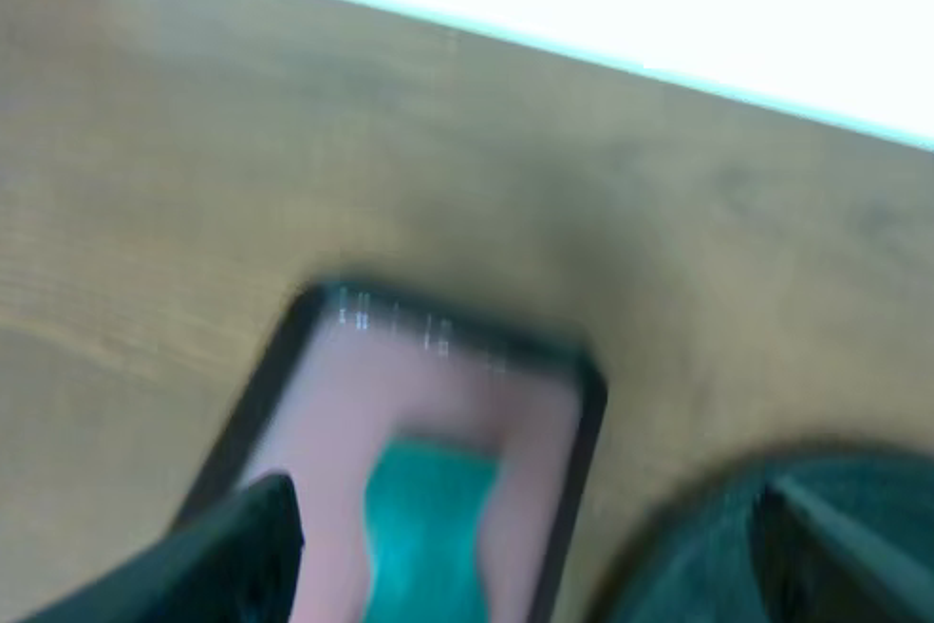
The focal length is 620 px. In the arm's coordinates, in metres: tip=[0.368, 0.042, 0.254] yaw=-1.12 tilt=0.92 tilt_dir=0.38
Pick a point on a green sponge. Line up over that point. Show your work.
Green sponge: pixel (431, 479)
Spot straight below the gripper: (476, 568)
Error right in the picture ≈ -0.025 m
Error up in the picture ≈ 0.042 m
Picture right, in the arm's axes = (cos(yaw), sin(yaw)) = (cos(-1.12), sin(-1.12)) = (0.436, -0.900)
Picture up, in the arm's axes = (-sin(yaw), cos(yaw)) = (0.900, 0.436)
Move = error right × picture right + error up × picture up = -0.025 × (0.436, -0.900) + 0.042 × (0.900, 0.436) = (0.027, 0.041) m
New position = tip + move = (0.368, 0.042) + (0.027, 0.041) = (0.395, 0.083) m
Distance to move = √(0.027² + 0.041²) = 0.049 m
Lined up before the move (within 0.02 m)? 0.049 ≥ 0.02, so no
